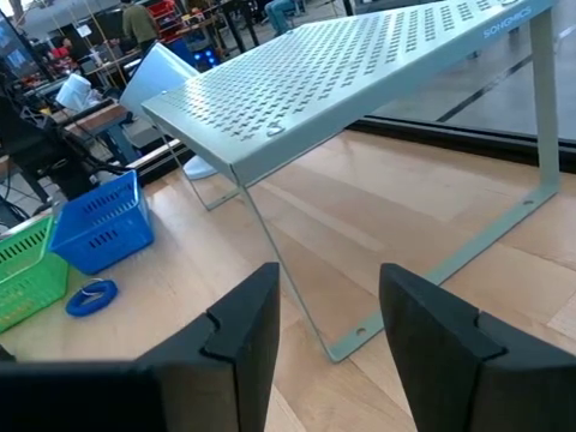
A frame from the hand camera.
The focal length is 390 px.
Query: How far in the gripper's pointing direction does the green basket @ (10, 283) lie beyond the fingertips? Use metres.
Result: approximately 0.267 metres
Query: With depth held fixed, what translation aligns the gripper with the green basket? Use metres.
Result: 0.322 metres left, 0.162 metres down
